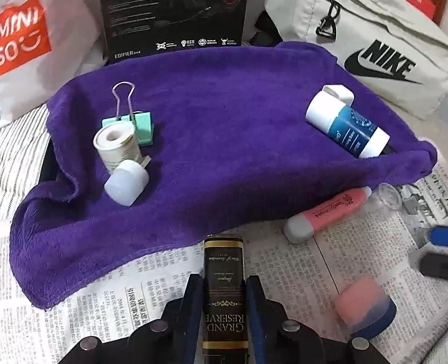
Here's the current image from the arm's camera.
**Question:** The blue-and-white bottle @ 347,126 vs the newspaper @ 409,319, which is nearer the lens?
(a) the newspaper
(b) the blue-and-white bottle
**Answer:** a

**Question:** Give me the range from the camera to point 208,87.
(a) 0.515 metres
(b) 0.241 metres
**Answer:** b

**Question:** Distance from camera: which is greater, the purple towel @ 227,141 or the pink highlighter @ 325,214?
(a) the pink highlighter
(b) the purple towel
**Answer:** b

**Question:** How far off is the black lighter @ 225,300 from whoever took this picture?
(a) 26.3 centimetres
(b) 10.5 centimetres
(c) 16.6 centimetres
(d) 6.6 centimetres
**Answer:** b

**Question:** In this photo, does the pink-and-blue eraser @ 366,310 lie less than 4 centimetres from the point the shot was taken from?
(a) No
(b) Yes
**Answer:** a

